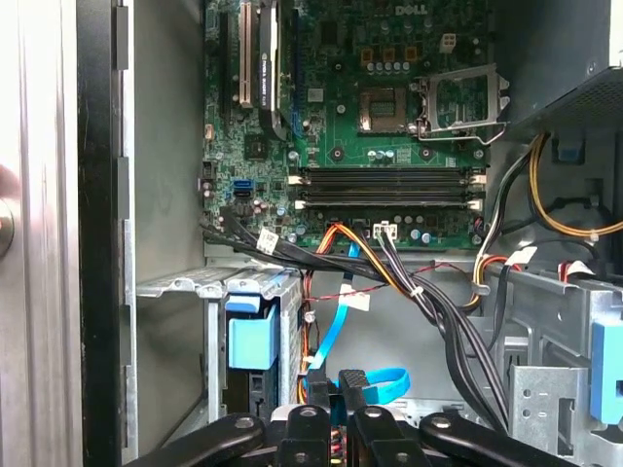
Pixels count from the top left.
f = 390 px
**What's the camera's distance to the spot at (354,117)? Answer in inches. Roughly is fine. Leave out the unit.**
13

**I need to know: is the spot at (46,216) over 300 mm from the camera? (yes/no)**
Yes.

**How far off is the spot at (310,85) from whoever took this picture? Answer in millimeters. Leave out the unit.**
335

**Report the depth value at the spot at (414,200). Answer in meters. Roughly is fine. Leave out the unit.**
0.32

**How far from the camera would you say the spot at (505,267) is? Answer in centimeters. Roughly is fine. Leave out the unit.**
26

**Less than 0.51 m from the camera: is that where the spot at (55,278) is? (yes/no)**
Yes.

